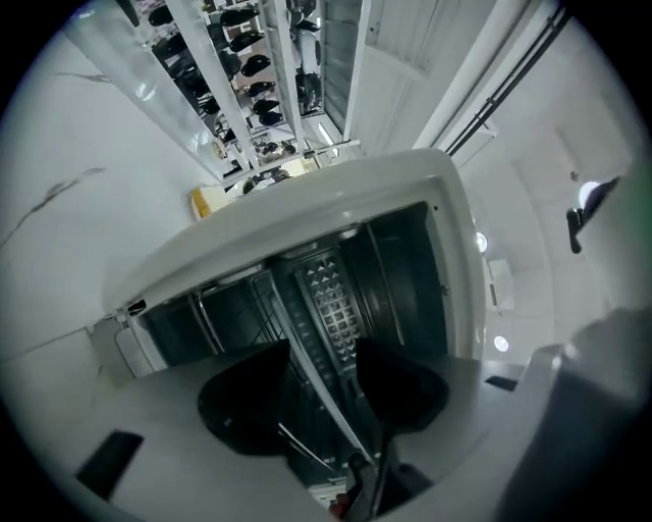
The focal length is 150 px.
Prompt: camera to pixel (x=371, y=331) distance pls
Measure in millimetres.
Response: 338 millimetres.

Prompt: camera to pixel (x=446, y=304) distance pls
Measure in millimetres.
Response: 85 millimetres.

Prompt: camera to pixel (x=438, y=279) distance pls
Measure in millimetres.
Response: 87 millimetres.

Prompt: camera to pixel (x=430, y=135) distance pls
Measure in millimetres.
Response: 1223 millimetres.

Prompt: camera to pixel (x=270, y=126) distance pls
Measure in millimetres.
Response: 1316 millimetres.

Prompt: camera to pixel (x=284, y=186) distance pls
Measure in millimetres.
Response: 62 millimetres.

